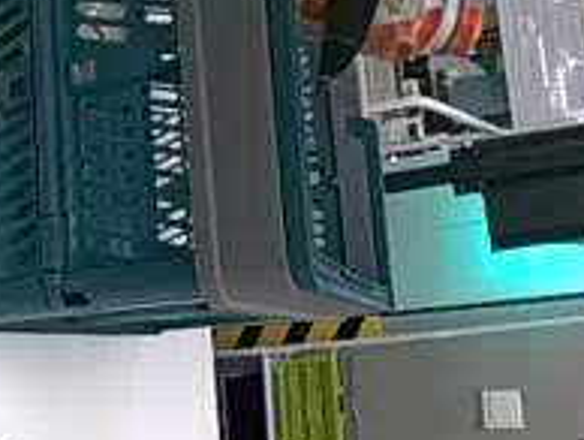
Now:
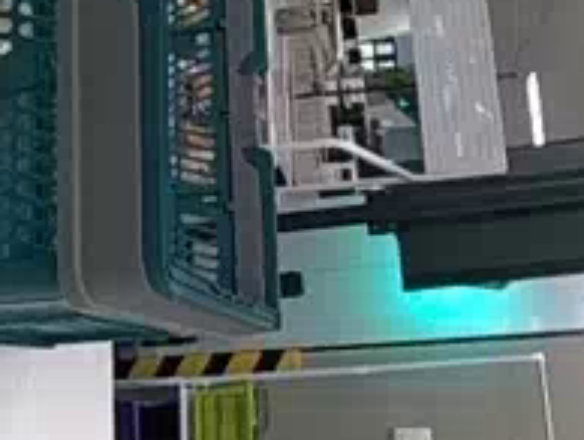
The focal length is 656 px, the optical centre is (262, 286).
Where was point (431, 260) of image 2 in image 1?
[524, 218]
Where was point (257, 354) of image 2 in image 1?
[338, 322]
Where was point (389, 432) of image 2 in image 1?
[477, 396]
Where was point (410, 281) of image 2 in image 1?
[500, 241]
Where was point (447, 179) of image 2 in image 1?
[537, 131]
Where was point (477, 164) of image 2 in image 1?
[568, 113]
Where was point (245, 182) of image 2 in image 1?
[348, 155]
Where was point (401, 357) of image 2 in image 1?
[487, 318]
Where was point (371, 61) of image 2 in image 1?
hidden
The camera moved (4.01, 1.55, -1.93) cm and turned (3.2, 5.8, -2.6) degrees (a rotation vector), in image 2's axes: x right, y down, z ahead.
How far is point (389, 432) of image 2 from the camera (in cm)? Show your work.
Match in image 1: (477, 396)
Lens distortion: small
With the camera's turn undone = (477, 396) rotated by (-3.2, -5.8, 2.6) degrees = (402, 439)
Shift in x = 402 - 389 = 13 px
Pixels from centre = 402 - 262 = 140 px
Depth = (focal length * move right - pixels from centre * move ahead) / shift = (656 * 4.01 - 140 * (-1.93)) / 13 = (2630.56 - (-270.2)) / 13 = 2900.76 / 13 = 223.1 cm
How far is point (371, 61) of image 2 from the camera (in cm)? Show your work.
Match in image 1: hidden, so can't triangulate
Depth ~ 842.4 cm
